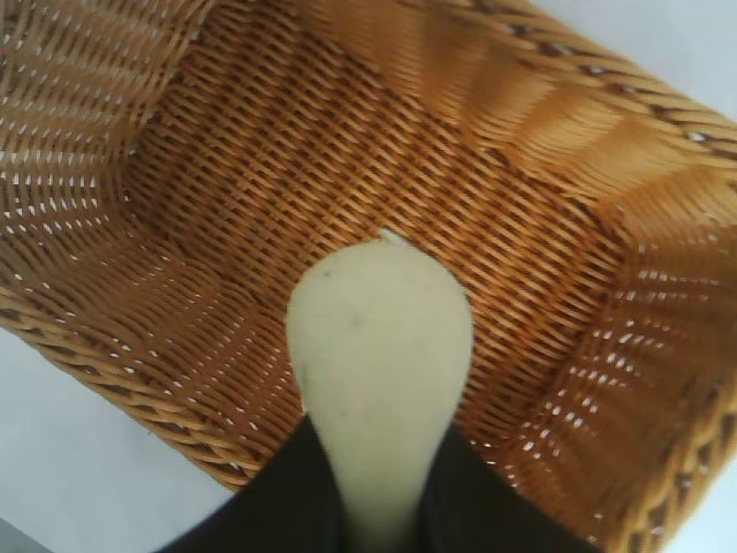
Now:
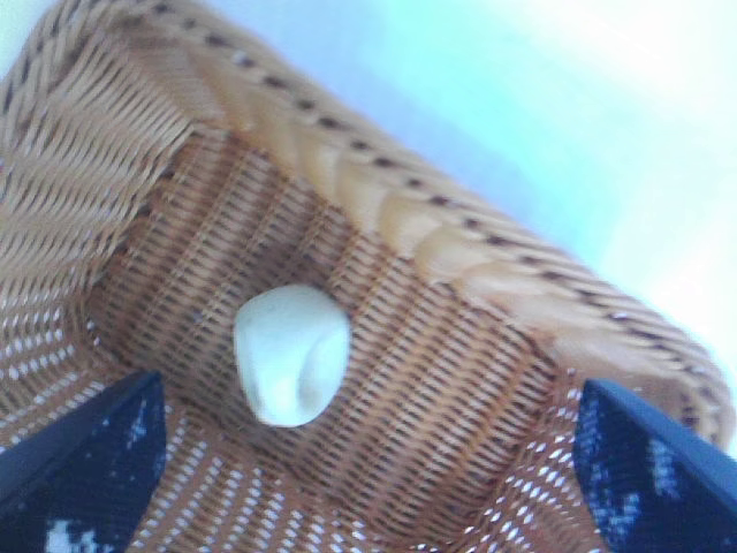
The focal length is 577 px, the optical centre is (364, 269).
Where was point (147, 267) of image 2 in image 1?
[182, 136]
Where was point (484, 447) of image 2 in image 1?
[543, 334]
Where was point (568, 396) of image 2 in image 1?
[639, 277]
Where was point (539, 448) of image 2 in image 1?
[606, 335]
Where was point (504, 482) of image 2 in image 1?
[567, 372]
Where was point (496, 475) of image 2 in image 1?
[558, 364]
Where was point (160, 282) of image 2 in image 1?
[195, 153]
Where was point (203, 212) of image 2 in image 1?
[236, 77]
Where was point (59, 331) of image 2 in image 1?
[96, 200]
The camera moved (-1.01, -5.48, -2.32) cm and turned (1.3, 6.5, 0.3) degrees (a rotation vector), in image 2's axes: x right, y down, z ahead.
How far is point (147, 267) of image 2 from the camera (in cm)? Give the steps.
Same point in image 1: (182, 136)
Lens distortion: small
Corrected for the turn = (182, 136) rotated by (-1.3, -6.5, -0.3) degrees = (107, 145)
Parallax in y = 145 - 267 = -122 px
Pixels from centre = 145 - 269 = -124 px
Depth = (focal length · move down - pixels from centre · move ahead) / parallax = (577 · (-5.48) - (-124) · (-2.32)) / (-122) = (-3161.96 - 287.68) / (-122) = -3449.64 / (-122) = 28.3 cm
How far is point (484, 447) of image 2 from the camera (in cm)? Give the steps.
Same point in image 1: (543, 334)
Lens distortion: small
Corrected for the turn = (543, 334) rotated by (-1.3, -6.5, -0.3) degrees = (474, 345)
Parallax in y = 345 - 447 = -102 px
Pixels from centre = 345 - 269 = 76 px
Depth = (focal length · move down - pixels from centre · move ahead) / parallax = (577 · (-5.48) - 76 · (-2.32)) / (-102) = (-3161.96 - (-176.32)) / (-102) = -2985.64 / (-102) = 29.3 cm
